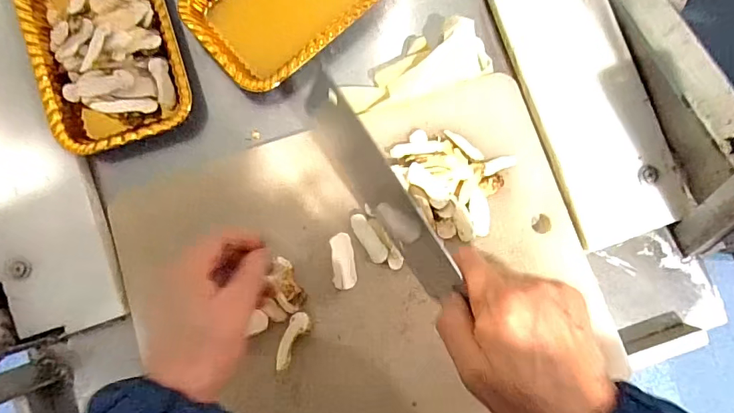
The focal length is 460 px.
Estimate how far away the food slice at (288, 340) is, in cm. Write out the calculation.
Opposite edges: (307, 314), (275, 369)
Actual span ≈ 5.3 cm
Span in the image = √((307 - 275)² + (369 - 314)²) = 64 px
Depth = focal length · actual span / span in the image = 460 · 5.3 / 64 = 38.1 cm
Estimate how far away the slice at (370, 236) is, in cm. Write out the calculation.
Opposite edges: (352, 214), (384, 262)
Actual span ≈ 4.9 cm
Span in the image = √((384 - 352)² + (262 - 214)²) = 58 px
Depth = focal length · actual span / span in the image = 460 · 4.9 / 58 = 38.9 cm
